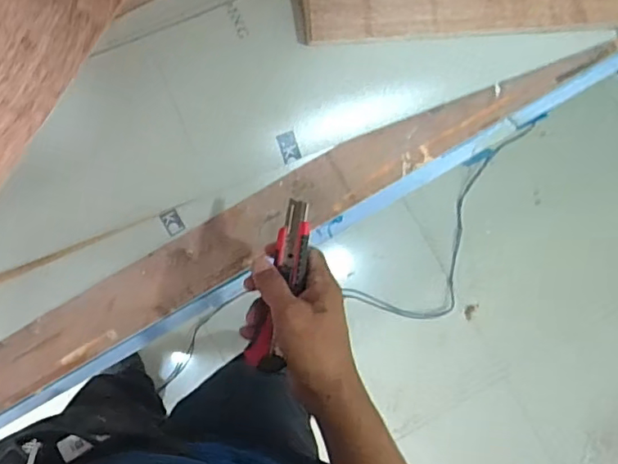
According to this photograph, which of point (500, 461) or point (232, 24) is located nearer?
point (232, 24)

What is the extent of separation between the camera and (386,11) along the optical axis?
58.7cm

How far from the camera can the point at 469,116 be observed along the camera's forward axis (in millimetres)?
667

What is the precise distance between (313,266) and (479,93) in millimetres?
296

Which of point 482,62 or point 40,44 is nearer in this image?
point 40,44

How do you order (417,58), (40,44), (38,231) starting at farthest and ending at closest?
(417,58)
(38,231)
(40,44)

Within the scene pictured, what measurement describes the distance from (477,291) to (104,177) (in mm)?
1247

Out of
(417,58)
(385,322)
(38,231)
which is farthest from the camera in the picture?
(385,322)

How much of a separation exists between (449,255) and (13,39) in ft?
4.385

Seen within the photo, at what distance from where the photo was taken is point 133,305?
57.5 centimetres

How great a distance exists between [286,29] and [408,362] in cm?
116.2

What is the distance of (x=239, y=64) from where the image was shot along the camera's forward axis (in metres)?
0.568

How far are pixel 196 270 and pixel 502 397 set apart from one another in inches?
49.53

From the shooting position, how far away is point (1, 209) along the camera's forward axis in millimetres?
506

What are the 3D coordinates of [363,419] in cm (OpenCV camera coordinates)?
(3.8, 14.7, 44.5)

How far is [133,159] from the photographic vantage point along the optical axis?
21.78 inches

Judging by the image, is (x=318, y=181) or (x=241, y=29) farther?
(x=318, y=181)

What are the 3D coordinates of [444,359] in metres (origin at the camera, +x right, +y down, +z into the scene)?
(0.341, 0.344, 1.574)

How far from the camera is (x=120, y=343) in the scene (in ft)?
1.892

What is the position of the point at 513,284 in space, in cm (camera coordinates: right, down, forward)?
(50.9, 14.1, 159.2)

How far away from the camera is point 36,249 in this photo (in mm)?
532

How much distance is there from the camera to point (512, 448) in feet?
5.263

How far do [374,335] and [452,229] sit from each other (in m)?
0.345
